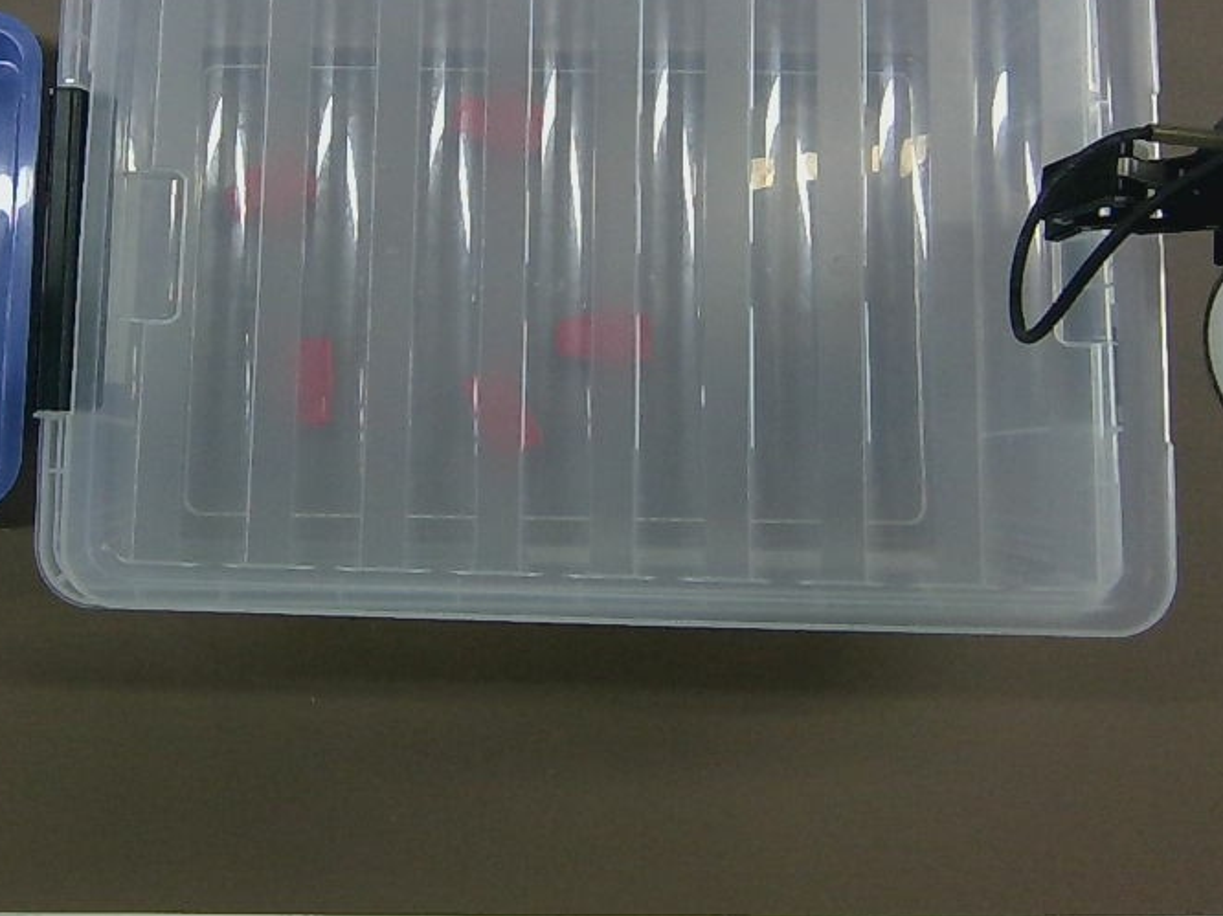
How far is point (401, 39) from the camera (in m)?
0.70
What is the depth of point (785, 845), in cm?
81.5
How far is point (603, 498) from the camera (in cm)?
67.1
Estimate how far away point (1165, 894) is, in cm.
81.3
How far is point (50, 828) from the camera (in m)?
0.82
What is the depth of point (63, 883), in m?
0.81
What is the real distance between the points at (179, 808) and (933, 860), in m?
0.49
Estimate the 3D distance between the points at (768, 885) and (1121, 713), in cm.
25.5
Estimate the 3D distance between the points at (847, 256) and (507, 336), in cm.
18.9
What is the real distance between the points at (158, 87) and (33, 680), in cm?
41.1
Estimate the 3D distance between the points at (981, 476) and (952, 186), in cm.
15.6
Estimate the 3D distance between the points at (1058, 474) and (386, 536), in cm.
35.6
